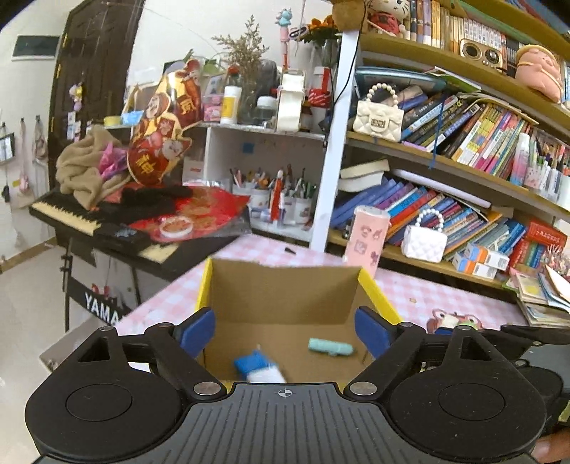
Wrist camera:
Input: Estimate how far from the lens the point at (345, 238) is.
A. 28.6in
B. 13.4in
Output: A
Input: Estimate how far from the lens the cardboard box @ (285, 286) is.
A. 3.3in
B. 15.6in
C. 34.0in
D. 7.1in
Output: B
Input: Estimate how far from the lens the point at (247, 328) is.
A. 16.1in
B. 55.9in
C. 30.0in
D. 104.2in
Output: A
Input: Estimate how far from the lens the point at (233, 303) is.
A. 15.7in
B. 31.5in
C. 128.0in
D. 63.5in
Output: A
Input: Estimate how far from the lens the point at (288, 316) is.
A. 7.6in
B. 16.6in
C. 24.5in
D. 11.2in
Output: B
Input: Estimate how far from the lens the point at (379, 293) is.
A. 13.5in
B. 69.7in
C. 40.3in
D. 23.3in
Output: A
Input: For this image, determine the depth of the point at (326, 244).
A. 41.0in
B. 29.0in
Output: B
